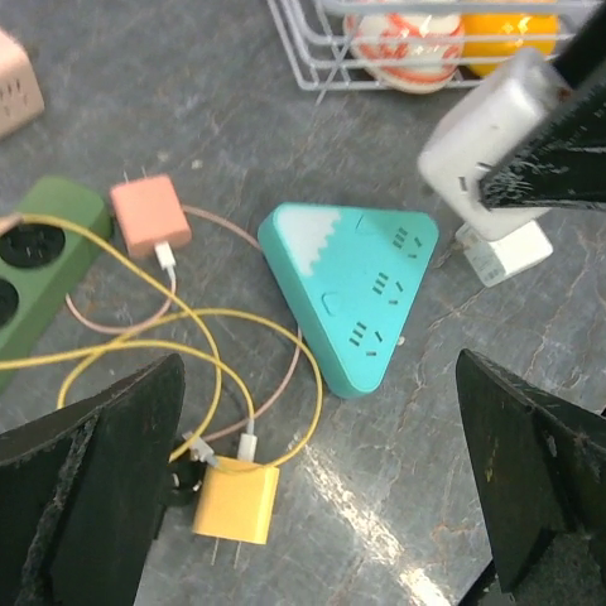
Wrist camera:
Suppose the arm on whichever side of the frame is closer handles the cube seen at (x=489, y=140). Is that the left-side arm?
Options: yes | no
Answer:
no
In the camera's image, would moving the yellow charger seen at (x=232, y=501) straight to the right head it toward the cube seen at (x=489, y=140)?
Options: no | yes
Answer:
yes
In pixel coordinates with the origin at the top-left and y increasing downward, which has the larger y value: the pink charger seen at (x=150, y=215) or the yellow charger seen at (x=232, y=501)?
Options: the pink charger | the yellow charger
Answer:
the yellow charger
To blur out the pink charger seen at (x=150, y=215) for privacy, which half of the image can stay sharp, right or left?
Options: right | left
Answer:
right
Treated as a south-up map, would the yellow charger seen at (x=232, y=501) lie to the south of the pink charger seen at (x=150, y=215)?
Options: no | yes
Answer:
no
